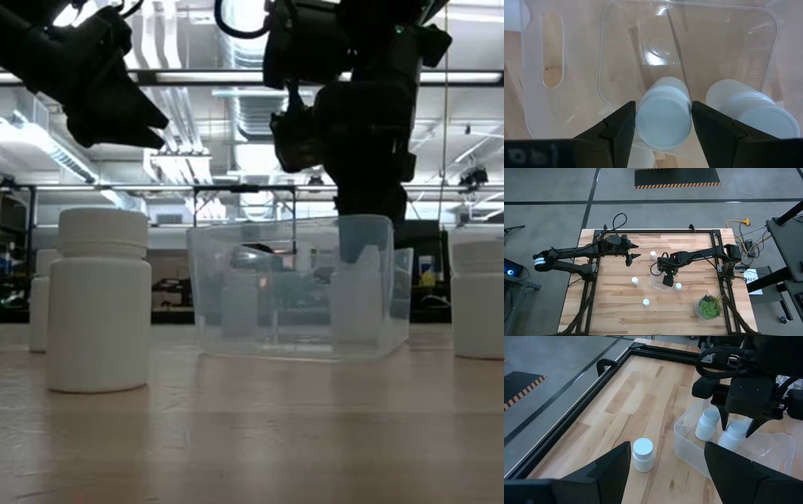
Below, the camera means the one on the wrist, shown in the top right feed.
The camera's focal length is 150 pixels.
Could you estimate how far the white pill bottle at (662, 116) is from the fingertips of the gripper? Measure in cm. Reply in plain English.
Around 1.6 cm, I'd say.
